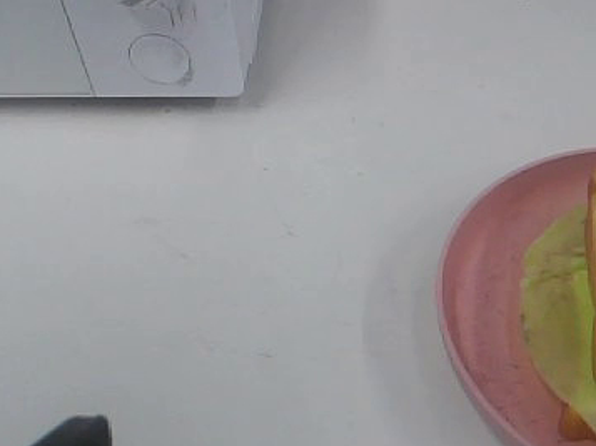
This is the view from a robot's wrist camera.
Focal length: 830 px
i need the depth for the spot at x=197, y=134
A. 112.7 cm B. 53.3 cm
B
how far away is the spot at x=121, y=74 from the camera in this shot
A. 51.7 cm B. 35.8 cm
A
What's the depth to the spot at x=124, y=7?
A. 13.8 cm B. 25.7 cm C. 89.6 cm D. 48.0 cm
D
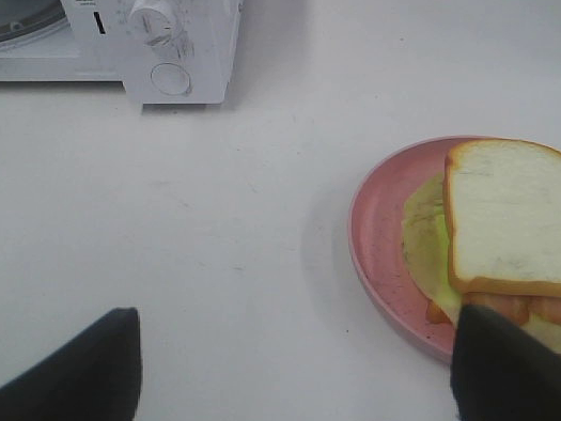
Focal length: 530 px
i need the depth for the spot at x=521, y=345
A. 5.4 cm B. 9.6 cm C. 3.0 cm
B
how far away is the spot at x=498, y=376 from the camera in this shot
A. 9.7 cm B. 1.4 cm C. 5.0 cm D. 2.6 cm
A
What's the depth to the spot at x=406, y=360?
A. 121.4 cm B. 66.9 cm C. 36.9 cm
C
